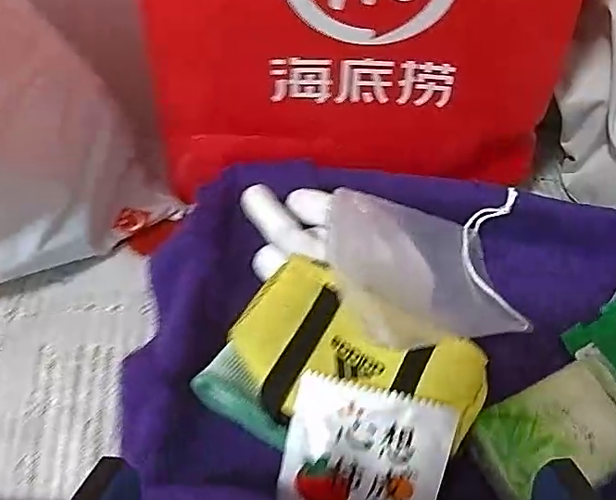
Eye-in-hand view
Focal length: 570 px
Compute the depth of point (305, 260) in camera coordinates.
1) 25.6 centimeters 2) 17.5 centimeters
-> 1
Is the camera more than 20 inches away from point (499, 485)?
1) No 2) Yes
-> 1
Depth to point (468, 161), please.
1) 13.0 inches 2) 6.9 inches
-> 1
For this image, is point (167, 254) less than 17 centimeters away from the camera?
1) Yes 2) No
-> 2
